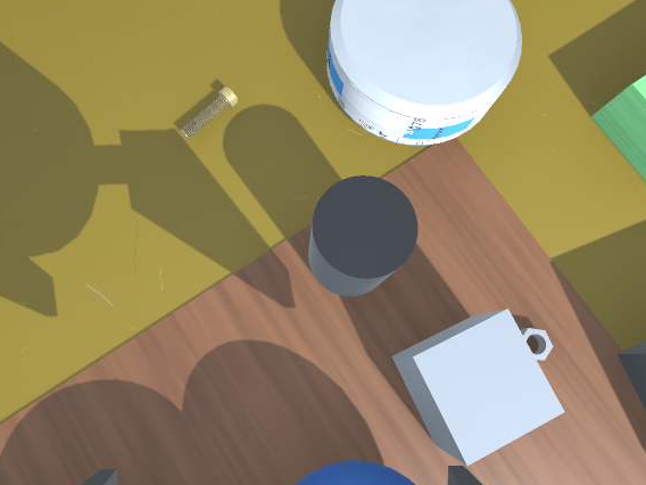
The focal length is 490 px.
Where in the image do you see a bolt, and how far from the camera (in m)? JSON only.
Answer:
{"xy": [210, 112], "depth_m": 0.229}

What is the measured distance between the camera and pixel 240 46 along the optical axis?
0.803ft

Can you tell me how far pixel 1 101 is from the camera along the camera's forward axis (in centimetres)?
23.2

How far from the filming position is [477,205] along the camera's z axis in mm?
232

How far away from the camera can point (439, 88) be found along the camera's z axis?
0.673 feet

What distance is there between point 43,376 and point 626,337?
10.00 inches

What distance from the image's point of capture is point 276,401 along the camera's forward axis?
0.208m

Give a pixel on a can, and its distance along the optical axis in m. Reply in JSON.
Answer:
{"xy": [421, 49], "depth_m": 0.209}

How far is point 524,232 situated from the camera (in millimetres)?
230

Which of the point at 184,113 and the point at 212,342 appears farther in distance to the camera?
the point at 184,113

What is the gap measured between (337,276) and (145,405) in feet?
0.328

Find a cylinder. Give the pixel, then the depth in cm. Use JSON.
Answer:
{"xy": [361, 235], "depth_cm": 17.1}

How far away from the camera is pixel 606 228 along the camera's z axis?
23.4 cm

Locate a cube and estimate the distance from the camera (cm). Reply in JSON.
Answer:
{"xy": [478, 386], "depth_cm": 17.4}

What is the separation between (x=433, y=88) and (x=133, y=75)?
14.3 cm

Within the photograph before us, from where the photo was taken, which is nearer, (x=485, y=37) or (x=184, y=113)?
(x=485, y=37)

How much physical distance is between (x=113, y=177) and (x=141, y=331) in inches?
2.85

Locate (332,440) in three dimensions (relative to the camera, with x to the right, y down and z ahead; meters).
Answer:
(0.004, 0.082, 0.205)

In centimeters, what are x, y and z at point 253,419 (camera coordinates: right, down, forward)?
(-2.9, 7.4, 20.6)

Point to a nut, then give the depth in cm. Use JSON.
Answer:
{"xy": [541, 342], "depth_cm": 21.6}

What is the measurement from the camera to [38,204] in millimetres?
222
